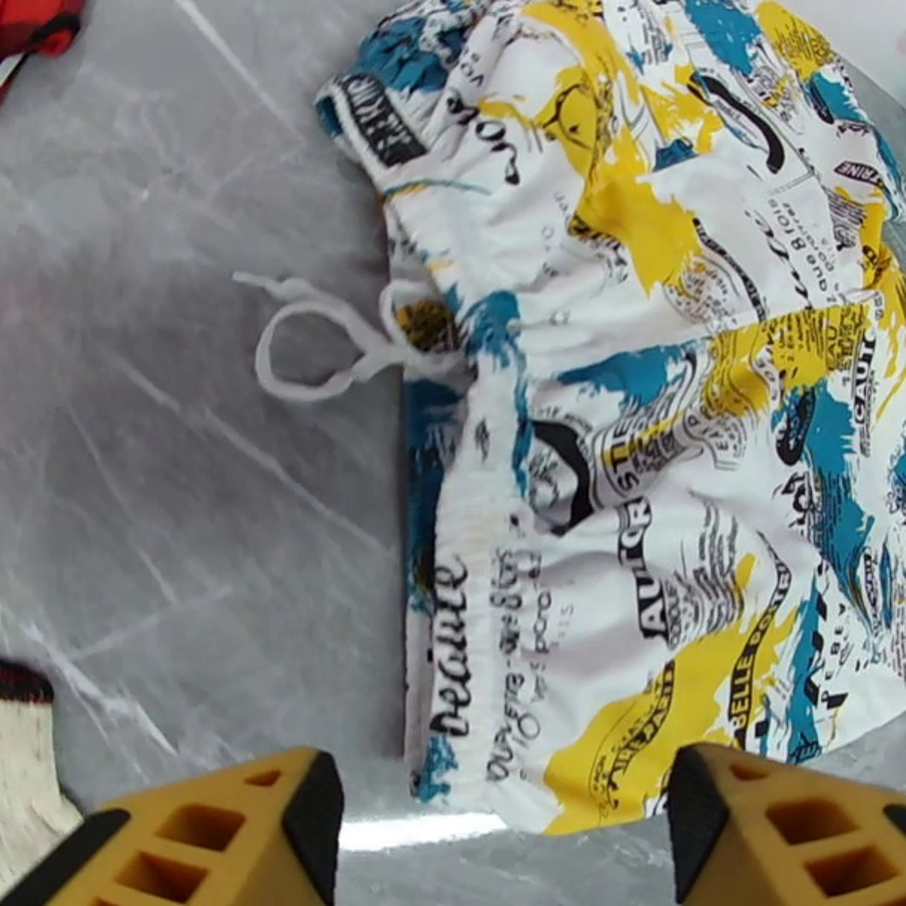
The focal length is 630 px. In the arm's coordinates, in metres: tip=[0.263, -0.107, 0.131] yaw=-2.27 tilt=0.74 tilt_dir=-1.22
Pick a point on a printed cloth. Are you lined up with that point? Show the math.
Printed cloth: pixel (704, 507)
Going straight down, the gripper lands at: (358, 658)
Gap right in the image ≈ 0.125 m
Gap up in the image ≈ 0.054 m
Image right, in the arm's axes = (cos(yaw), sin(yaw)) = (cos(-2.27), sin(-2.27)) = (-0.644, -0.765)
Image up, in the arm's axes = (-sin(yaw), cos(yaw)) = (0.765, -0.644)
Move = gap right × image right + gap up × image up = 0.125 × (-0.644, -0.765) + 0.054 × (0.765, -0.644) = (-0.039, -0.130) m
New position = tip + move = (0.263, -0.107) + (-0.039, -0.130) = (0.224, -0.237) m
Distance to move = √((-0.039)² + (-0.130)²) = 0.136 m
Lined up (within 0.02 m)? 0.136 ≥ 0.02, so no
